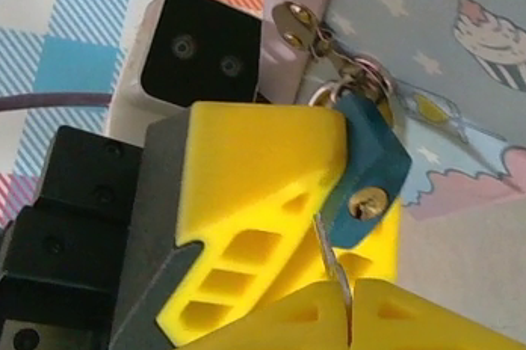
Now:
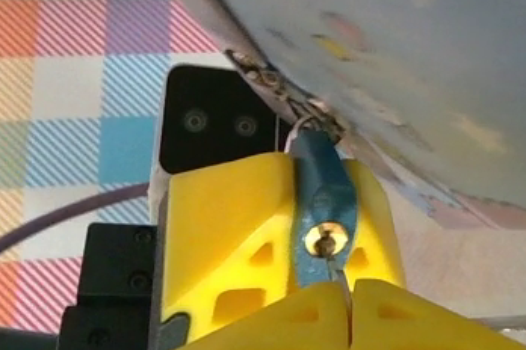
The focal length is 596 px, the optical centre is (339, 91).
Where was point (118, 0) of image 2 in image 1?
out of view
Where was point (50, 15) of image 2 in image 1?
out of view
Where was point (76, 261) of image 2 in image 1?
out of view
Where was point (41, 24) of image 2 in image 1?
out of view
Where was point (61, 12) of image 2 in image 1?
out of view
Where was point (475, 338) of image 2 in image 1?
on the gripper
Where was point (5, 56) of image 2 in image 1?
out of view
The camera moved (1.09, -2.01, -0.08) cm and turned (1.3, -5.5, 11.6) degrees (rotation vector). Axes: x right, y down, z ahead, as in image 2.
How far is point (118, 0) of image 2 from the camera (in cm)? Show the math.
In image 1: out of view, so can't triangulate
Depth ≈ 83.2 cm
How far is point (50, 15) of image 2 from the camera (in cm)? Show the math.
In image 1: out of view, so can't triangulate
Depth ≈ 81.1 cm
